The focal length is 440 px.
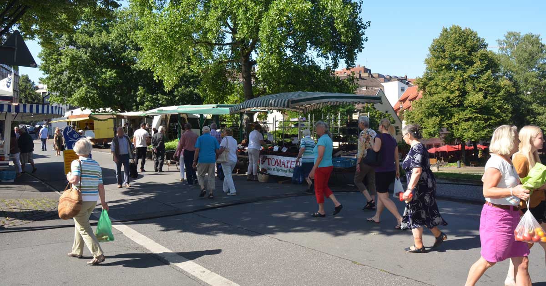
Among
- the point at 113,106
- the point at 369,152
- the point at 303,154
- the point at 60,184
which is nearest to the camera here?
the point at 369,152

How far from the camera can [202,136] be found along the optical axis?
10.3 meters

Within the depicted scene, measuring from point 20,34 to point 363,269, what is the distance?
7.52 meters

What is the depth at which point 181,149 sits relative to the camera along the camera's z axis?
12.7m

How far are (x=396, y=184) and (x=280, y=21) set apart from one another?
1196 centimetres

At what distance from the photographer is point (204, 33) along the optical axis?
2023 cm

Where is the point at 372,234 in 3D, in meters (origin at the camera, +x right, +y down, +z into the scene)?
(1.55, 1.44, 6.84)

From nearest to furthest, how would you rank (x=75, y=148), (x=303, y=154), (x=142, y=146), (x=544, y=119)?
(x=75, y=148)
(x=303, y=154)
(x=142, y=146)
(x=544, y=119)

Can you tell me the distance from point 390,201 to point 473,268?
106 inches

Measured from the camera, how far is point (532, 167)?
4.62m

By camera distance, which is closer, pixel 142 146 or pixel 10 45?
pixel 10 45

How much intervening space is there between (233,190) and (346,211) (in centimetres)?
330

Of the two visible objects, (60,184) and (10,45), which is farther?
(60,184)

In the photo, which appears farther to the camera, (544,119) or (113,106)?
(544,119)

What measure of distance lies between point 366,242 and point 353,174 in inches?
315

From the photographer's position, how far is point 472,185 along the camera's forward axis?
13.2 metres

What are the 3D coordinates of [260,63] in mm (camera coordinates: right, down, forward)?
(-503, -3315, 18344)

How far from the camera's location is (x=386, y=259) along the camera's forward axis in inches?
221

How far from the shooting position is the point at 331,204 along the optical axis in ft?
31.1

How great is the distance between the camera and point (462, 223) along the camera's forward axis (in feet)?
24.8

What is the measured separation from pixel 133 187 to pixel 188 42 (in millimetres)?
9548

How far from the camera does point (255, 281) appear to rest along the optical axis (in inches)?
194

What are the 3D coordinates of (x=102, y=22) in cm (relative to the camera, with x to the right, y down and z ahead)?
(-1348, -959, 3475)
